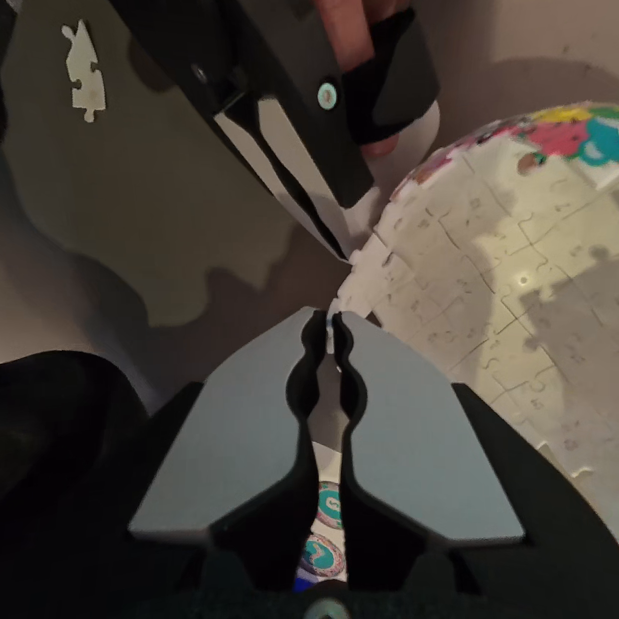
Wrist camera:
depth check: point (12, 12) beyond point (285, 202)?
no
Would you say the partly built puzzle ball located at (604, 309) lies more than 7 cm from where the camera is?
yes
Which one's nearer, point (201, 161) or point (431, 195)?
That's point (431, 195).
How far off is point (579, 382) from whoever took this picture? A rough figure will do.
It's 16 cm away.
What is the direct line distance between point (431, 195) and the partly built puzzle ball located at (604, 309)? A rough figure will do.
About 9 cm.
